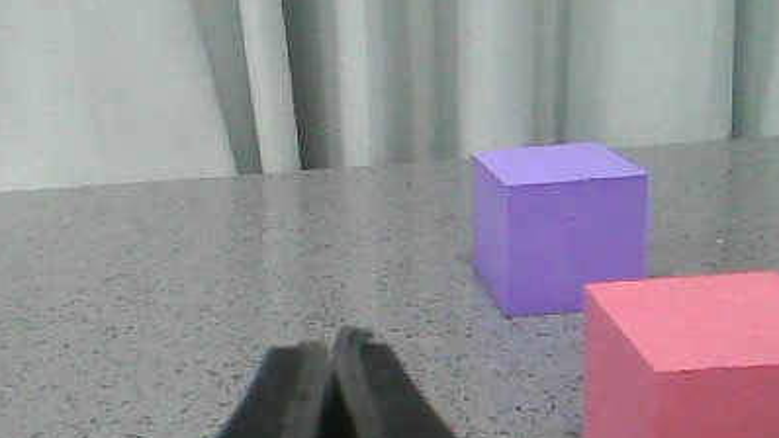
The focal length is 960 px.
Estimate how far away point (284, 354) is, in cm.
10.9
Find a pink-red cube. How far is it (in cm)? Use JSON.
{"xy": [736, 409], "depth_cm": 24.3}
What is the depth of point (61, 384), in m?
0.381
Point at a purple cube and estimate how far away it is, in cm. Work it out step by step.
Pixel: (562, 208)
Endpoints: (474, 229), (646, 229)
Size in the image = 646 - 474 = 172 px
Actual size: about 7.8 cm
Distance = focal length * actual size / size in the image = 960 * 7.8 / 172 = 43.5 cm
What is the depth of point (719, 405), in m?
0.242
